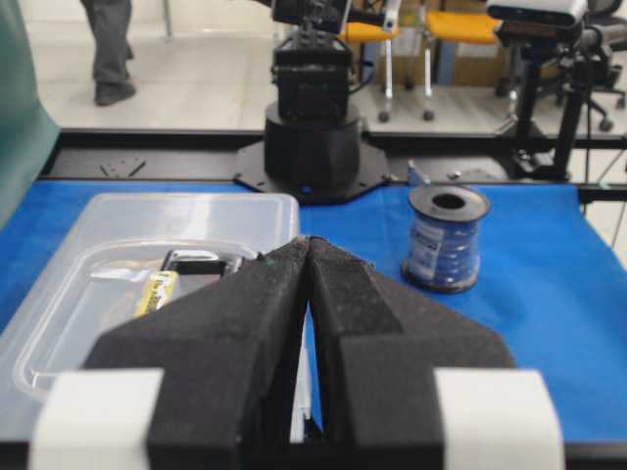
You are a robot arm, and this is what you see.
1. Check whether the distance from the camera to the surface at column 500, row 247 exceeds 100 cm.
No
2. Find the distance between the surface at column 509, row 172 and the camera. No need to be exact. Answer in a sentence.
The depth of the surface at column 509, row 172 is 86 cm.
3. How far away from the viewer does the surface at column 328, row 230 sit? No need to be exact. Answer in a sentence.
The photo places the surface at column 328, row 230 at a depth of 71 cm.
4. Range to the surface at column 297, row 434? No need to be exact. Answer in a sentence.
From the look of it, the surface at column 297, row 434 is 37 cm from the camera.
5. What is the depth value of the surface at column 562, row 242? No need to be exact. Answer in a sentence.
From where the picture was taken, the surface at column 562, row 242 is about 69 cm away.
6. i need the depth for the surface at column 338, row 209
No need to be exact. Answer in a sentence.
The surface at column 338, row 209 has a depth from the camera of 75 cm.
